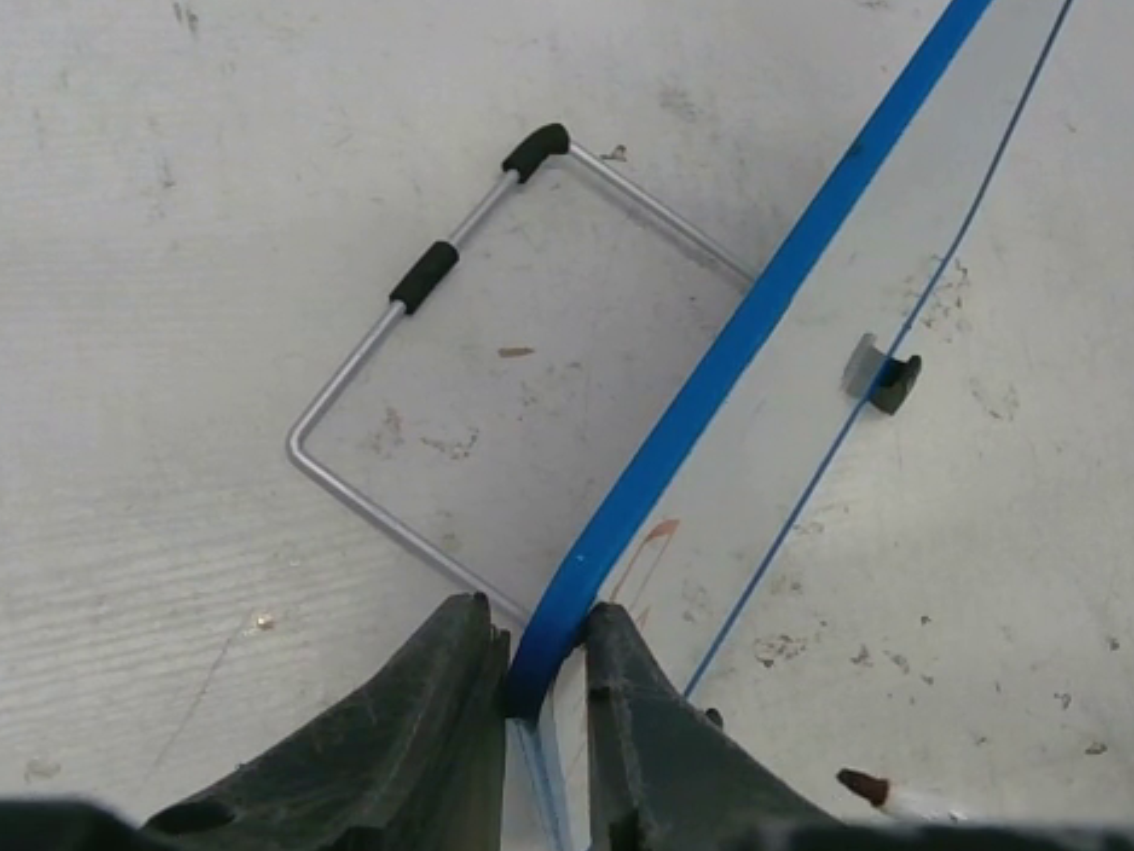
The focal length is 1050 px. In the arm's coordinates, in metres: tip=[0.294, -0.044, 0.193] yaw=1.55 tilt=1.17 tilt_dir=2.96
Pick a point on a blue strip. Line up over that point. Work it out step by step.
Blue strip: at (554, 624)
Going straight down, the gripper lands at: (539, 623)
Offset right in the image ≈ -0.004 m
Offset up in the image ≈ -0.002 m
Image right, in the arm's axes = (cos(yaw), sin(yaw)) = (cos(1.55), sin(1.55)) = (0.021, 1.000)
Image up, in the arm's axes = (-sin(yaw), cos(yaw)) = (-1.000, 0.021)
Move = offset right * image right + offset up * image up = -0.004 * (0.021, 1.000) + (-0.002) * (-1.000, 0.021) = (0.002, -0.004) m
Target = tip + move = (0.294, -0.044) + (0.002, -0.004) = (0.296, -0.048) m
Distance to move = sqrt(0.002^2 + (-0.004)^2) = 0.004 m
Already lined up (within 0.02 m)? 0.004 < 0.02, so yes
